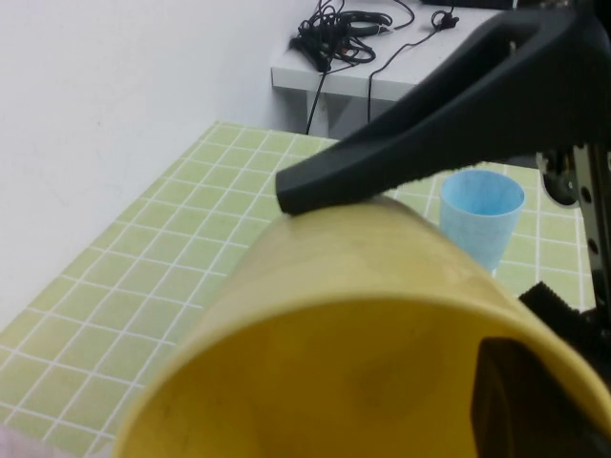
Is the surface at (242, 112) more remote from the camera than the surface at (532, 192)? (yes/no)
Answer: Yes.
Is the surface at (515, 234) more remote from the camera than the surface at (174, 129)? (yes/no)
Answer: No.
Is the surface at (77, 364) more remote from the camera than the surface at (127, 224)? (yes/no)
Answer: No.
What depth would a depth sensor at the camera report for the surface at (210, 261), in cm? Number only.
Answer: 63.4
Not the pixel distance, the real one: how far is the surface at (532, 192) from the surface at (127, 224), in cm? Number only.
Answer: 49.7
